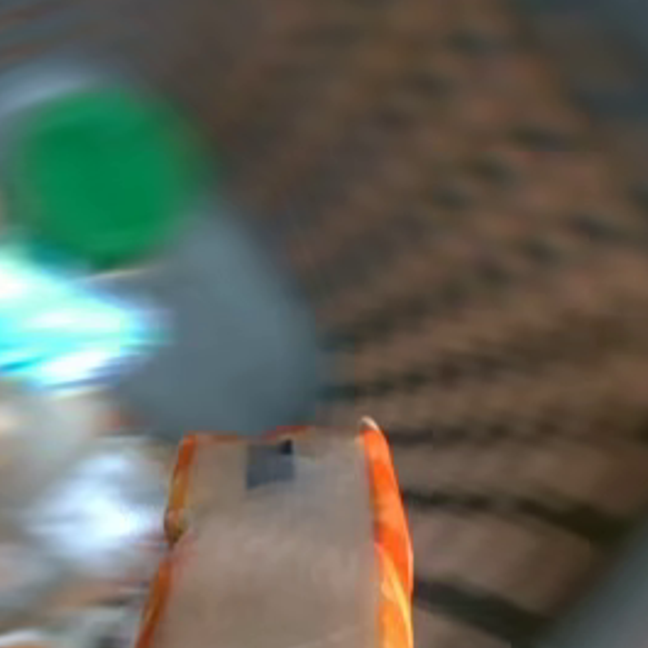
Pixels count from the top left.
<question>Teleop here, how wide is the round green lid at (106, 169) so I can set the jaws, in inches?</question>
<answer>The real width of the round green lid at (106, 169) is roughly 2.7 in.</answer>
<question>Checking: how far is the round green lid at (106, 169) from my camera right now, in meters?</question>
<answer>The estimated depth of the round green lid at (106, 169) from the camera is 0.309 m.</answer>
